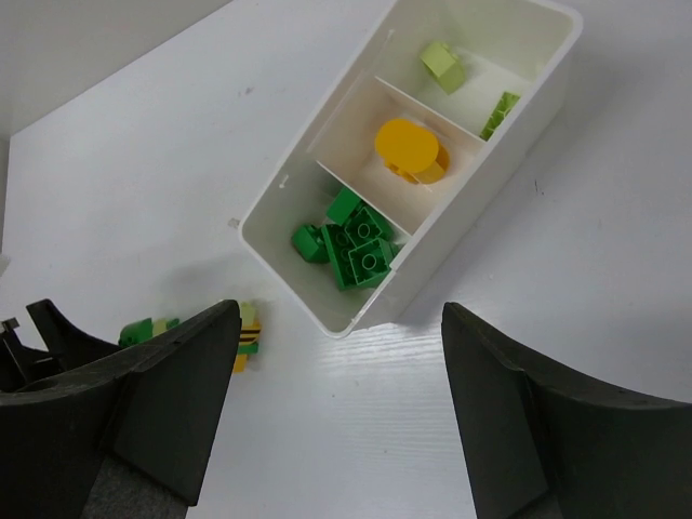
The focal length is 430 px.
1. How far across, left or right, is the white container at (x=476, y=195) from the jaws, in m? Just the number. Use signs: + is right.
0.095
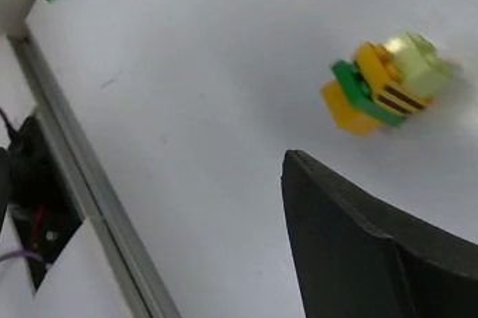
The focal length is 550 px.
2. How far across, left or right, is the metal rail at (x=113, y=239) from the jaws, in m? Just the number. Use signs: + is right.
-0.049
